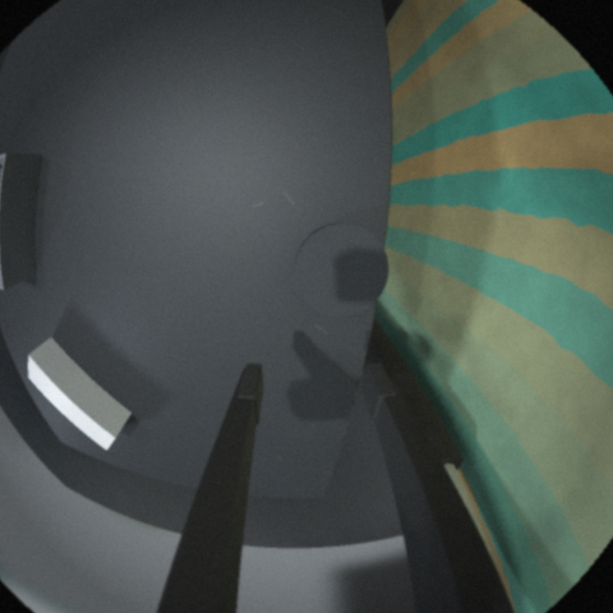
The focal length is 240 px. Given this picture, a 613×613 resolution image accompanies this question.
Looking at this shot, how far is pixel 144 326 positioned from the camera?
0.17m

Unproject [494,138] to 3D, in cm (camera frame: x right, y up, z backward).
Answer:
(26.8, 23.6, -21.1)

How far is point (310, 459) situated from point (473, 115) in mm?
541

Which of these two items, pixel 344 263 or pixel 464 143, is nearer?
pixel 344 263

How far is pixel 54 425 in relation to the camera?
8.81 inches

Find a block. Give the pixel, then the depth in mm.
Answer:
(75, 393), 155 mm

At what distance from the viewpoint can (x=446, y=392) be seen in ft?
1.15

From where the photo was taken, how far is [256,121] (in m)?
0.12

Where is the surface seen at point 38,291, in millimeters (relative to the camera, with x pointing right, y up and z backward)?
(-278, 20, -142)

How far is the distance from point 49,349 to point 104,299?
0.385 ft

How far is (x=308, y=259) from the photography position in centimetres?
14.4

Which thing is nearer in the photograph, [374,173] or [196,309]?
[374,173]

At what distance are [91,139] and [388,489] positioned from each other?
8.566 ft

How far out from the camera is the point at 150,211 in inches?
5.27

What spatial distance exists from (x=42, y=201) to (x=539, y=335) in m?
0.52

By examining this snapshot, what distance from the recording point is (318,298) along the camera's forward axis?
15.4 centimetres

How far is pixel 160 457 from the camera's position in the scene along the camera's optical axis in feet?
0.78

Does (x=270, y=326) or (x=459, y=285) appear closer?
(x=270, y=326)
